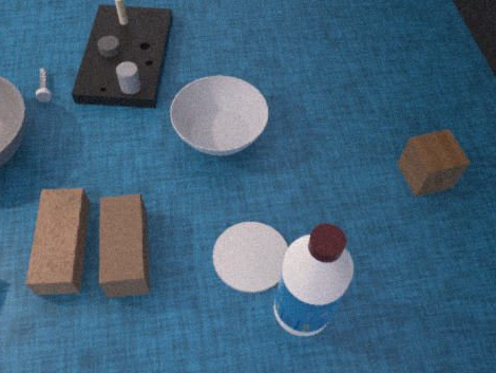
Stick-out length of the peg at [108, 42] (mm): 13
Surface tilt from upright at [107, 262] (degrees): 90
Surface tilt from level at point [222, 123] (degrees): 0
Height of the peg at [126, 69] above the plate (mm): 32
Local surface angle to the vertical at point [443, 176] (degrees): 0
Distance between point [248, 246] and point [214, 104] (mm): 218
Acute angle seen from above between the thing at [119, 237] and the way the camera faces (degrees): 10
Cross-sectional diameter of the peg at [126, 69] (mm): 28
